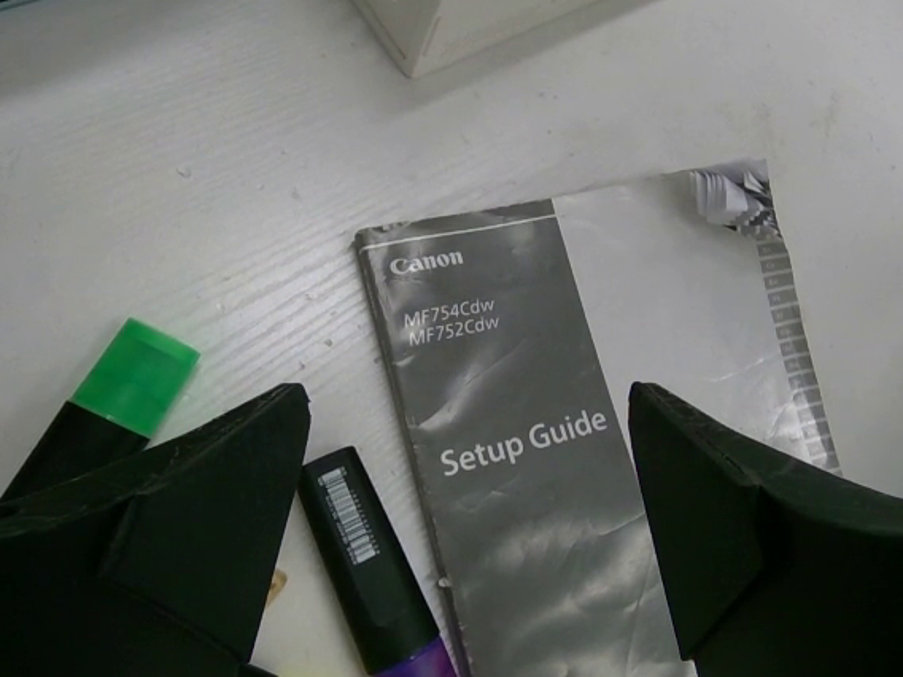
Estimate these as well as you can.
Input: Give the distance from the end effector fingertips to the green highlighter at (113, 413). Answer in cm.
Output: About 12.1 centimeters.
